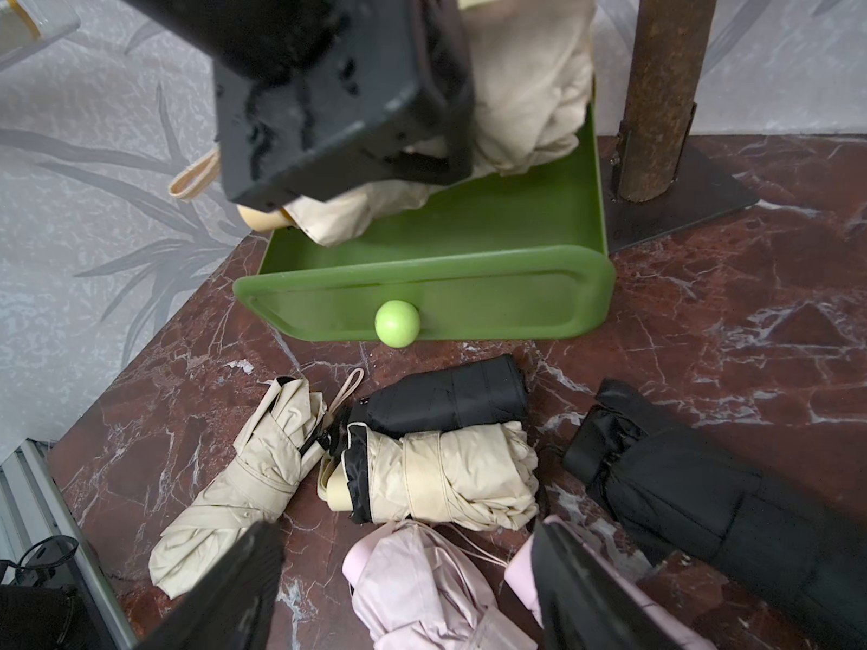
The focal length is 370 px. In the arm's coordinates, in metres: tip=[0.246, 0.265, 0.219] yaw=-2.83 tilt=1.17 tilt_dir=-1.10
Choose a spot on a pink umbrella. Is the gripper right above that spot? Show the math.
Pink umbrella: pixel (420, 584)
Going straight down, the gripper lands at: (513, 602)
Offset right in the picture ≈ -0.046 m
Offset up in the picture ≈ 0.005 m
Picture right, in the arm's axes = (cos(yaw), sin(yaw)) = (cos(-2.83), sin(-2.83)) = (-0.952, -0.307)
Picture up, in the arm's axes = (-sin(yaw), cos(yaw)) = (0.307, -0.952)
Move = offset right * picture right + offset up * picture up = -0.046 * (-0.952, -0.307) + 0.005 * (0.307, -0.952) = (0.045, 0.009) m
Target = tip + move = (0.246, 0.265) + (0.045, 0.009) = (0.291, 0.274) m
Distance to move = sqrt(0.045^2 + 0.009^2) = 0.046 m
Lined up (within 0.02 m)? 0.046 >= 0.02, so no
